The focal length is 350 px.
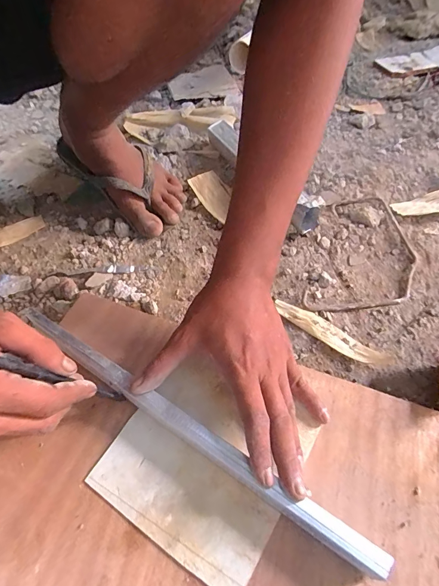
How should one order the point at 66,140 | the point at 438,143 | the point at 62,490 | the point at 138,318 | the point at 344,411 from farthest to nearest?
the point at 438,143
the point at 66,140
the point at 138,318
the point at 344,411
the point at 62,490

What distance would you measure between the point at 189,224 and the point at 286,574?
0.400 meters

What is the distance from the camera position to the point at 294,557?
0.250m

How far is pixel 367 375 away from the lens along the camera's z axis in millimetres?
362

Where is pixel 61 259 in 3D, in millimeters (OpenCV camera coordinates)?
(-218, -45, 467)

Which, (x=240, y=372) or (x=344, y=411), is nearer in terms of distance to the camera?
(x=240, y=372)

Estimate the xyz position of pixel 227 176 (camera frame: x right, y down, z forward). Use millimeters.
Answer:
(12, -183, 558)

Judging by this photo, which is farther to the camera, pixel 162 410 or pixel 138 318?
pixel 138 318

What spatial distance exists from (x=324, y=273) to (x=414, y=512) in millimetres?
247

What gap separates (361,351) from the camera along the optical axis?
371mm

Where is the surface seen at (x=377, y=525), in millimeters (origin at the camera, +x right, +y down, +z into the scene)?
(120, 177, 263)

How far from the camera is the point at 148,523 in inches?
10.30

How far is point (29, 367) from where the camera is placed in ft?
0.737

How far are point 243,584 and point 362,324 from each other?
26.9cm

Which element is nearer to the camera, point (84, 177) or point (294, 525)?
point (294, 525)

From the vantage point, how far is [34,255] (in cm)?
47.6

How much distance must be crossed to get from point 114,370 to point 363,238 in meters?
0.348

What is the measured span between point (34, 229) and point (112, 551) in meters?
0.433

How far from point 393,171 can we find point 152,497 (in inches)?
20.62

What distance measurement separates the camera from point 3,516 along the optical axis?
26.8 centimetres

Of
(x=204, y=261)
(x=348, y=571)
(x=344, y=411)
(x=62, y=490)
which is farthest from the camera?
(x=204, y=261)

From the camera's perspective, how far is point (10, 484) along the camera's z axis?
0.281 meters

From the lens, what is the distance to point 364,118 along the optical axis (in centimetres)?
59.7
